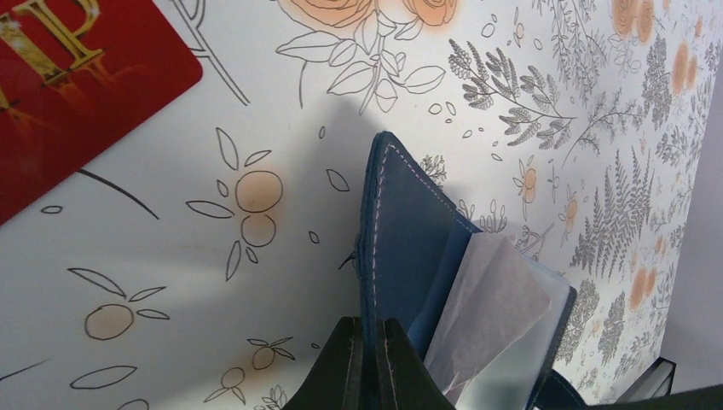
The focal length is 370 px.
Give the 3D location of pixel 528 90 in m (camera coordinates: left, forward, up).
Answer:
(-0.075, 0.166, 0.051)

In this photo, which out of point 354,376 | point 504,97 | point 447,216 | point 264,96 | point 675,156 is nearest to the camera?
point 354,376

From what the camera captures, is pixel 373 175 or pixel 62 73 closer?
pixel 62 73

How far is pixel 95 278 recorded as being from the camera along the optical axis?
75 mm

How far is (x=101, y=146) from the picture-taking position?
0.072 metres

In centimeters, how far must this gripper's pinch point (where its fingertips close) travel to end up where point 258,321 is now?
3.1

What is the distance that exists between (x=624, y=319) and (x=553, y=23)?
282 millimetres

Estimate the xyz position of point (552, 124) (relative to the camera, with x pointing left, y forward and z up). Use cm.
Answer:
(-9.6, 18.5, 4.0)

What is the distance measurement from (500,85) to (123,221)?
0.142m

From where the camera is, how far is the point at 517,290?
120 mm

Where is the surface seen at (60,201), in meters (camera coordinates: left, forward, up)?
(0.057, 0.069, 0.001)

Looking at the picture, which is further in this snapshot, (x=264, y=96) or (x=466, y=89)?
(x=466, y=89)

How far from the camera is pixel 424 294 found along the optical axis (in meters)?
0.116

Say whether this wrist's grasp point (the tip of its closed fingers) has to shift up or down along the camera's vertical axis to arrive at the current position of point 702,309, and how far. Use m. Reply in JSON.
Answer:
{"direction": "down", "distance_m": 0.100}

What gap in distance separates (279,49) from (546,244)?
17.5cm

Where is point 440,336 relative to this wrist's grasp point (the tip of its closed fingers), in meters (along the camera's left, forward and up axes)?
(-0.024, 0.029, -0.010)

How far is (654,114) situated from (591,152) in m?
0.120

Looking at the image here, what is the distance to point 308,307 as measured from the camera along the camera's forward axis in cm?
10.9

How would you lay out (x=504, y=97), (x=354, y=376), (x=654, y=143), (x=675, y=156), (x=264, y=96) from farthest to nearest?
(x=675, y=156), (x=654, y=143), (x=504, y=97), (x=264, y=96), (x=354, y=376)

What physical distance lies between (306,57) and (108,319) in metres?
0.076

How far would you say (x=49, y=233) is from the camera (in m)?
0.069

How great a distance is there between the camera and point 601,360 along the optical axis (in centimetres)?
30.1

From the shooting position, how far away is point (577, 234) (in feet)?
0.749

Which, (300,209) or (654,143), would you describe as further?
(654,143)

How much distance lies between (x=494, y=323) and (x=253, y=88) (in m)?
0.100

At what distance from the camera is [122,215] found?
7.6 centimetres

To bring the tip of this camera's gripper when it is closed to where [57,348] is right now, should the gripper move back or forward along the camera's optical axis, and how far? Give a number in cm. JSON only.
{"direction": "back", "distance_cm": 2.3}
